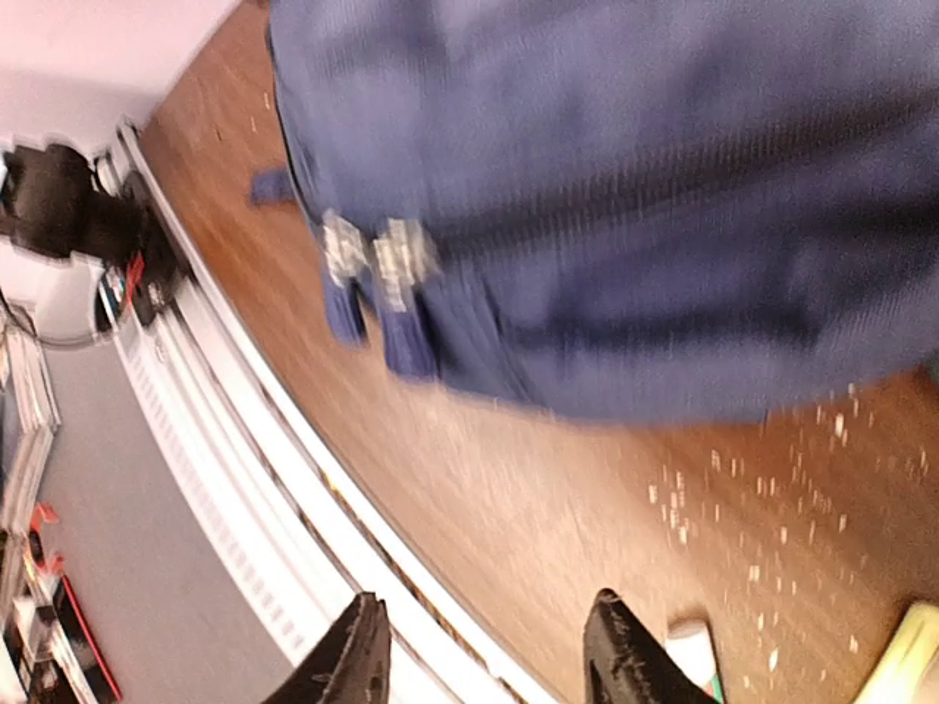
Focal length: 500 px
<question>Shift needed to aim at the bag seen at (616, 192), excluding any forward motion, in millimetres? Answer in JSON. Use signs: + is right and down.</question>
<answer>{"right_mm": 19, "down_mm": -80}</answer>
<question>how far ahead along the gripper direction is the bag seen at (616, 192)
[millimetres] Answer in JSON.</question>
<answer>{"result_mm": 10}</answer>
